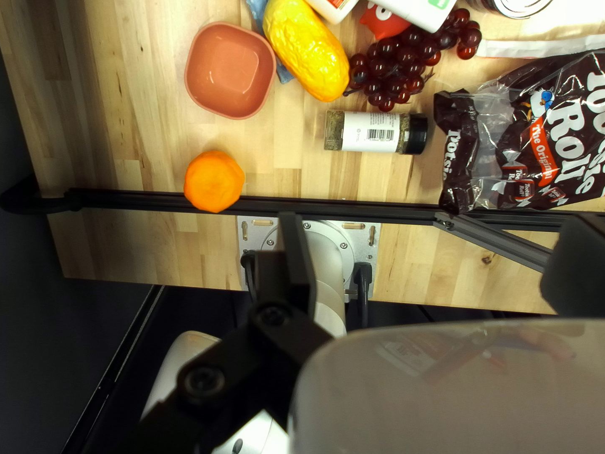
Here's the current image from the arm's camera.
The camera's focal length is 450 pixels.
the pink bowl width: 0.095 m
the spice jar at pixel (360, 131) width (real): 0.041 m
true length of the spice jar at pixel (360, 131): 0.106 m
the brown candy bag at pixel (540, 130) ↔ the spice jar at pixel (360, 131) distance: 0.174 m
